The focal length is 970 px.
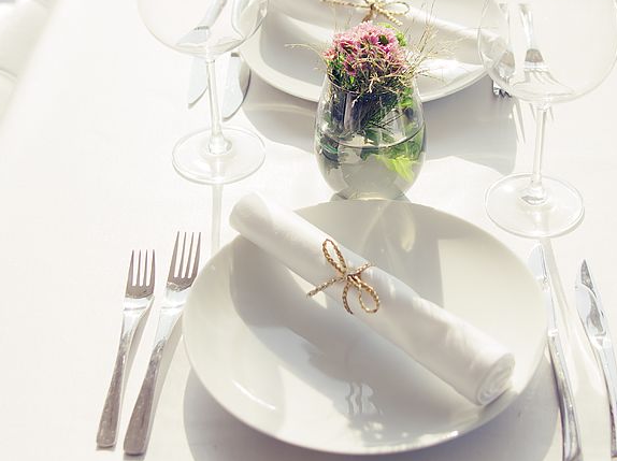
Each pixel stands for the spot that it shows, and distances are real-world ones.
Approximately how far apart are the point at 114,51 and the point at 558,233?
0.53m

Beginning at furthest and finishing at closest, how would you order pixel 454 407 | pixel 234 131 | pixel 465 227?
1. pixel 234 131
2. pixel 465 227
3. pixel 454 407

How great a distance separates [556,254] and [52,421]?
41cm

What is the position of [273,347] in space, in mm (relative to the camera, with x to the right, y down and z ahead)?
(-25, 85, 714)

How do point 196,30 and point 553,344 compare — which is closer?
point 553,344

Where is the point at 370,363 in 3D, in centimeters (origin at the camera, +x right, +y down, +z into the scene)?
(4, 10, 70)

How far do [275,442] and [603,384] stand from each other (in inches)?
9.4

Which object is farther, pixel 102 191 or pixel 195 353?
pixel 102 191

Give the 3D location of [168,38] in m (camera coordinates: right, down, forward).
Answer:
(-0.12, -0.17, 0.86)

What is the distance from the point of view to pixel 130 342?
0.74m

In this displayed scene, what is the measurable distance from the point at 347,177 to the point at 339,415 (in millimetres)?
236

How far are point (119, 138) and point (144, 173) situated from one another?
67 millimetres

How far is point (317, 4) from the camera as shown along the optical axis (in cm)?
104

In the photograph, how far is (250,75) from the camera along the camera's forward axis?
40.4 inches

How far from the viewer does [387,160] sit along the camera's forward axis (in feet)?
2.65

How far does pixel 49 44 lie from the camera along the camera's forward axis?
42.7 inches

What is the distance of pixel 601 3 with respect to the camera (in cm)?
74

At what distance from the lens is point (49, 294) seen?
2.60ft

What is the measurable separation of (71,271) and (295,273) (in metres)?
0.19

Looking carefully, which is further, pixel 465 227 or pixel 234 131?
pixel 234 131

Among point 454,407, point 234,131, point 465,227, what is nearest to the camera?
point 454,407

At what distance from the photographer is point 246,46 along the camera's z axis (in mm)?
1029

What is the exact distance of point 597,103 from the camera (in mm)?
967
